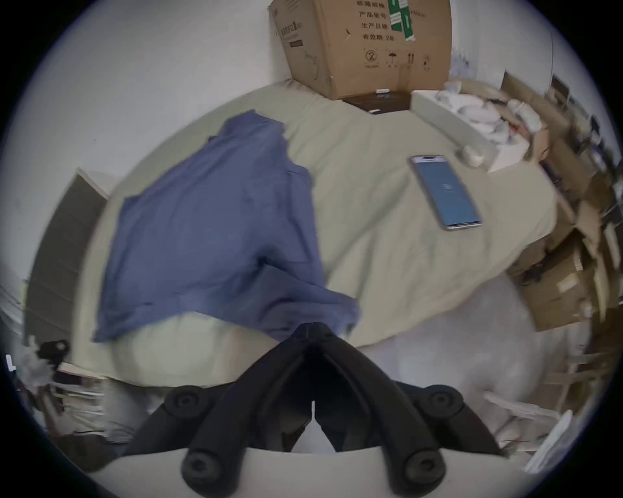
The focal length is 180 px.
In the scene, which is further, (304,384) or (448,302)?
(448,302)

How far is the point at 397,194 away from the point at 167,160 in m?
0.779

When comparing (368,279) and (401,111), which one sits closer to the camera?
(368,279)

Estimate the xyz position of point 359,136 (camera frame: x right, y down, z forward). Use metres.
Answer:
(0.099, -0.236, 0.331)

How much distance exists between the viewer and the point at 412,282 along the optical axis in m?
0.190

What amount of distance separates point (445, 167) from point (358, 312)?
0.969 feet

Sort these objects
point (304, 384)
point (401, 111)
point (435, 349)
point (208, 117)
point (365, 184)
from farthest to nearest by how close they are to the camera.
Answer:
1. point (208, 117)
2. point (401, 111)
3. point (365, 184)
4. point (435, 349)
5. point (304, 384)

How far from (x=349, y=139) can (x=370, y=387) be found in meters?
0.395

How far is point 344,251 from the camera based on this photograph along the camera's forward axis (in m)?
0.224

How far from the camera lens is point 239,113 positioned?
0.552m

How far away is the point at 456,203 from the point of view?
0.719ft

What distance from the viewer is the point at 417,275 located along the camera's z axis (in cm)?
19.2

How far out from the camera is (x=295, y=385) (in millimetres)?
70

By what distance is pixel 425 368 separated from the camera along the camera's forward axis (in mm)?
147

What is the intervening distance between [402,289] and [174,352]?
1.073ft

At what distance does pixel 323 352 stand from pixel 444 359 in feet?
0.573

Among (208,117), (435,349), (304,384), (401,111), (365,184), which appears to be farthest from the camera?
(208,117)

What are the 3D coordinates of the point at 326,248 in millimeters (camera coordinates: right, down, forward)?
(19, -1, 231)

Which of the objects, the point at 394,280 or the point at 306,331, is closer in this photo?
the point at 306,331

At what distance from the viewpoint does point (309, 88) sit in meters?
0.567

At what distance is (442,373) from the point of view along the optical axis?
138mm

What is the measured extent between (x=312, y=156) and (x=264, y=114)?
34.7cm

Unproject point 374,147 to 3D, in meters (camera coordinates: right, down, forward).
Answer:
(0.122, -0.198, 0.308)
